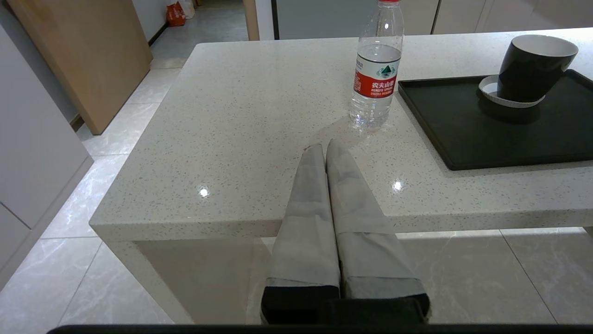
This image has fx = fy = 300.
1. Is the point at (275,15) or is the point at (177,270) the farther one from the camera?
the point at (275,15)
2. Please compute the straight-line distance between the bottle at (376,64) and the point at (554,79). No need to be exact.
approx. 12 inches
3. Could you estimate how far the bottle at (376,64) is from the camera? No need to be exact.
approx. 17 inches
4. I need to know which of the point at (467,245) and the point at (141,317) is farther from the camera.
the point at (467,245)
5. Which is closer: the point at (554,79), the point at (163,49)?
the point at (554,79)
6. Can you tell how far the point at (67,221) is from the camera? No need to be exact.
approx. 47 inches
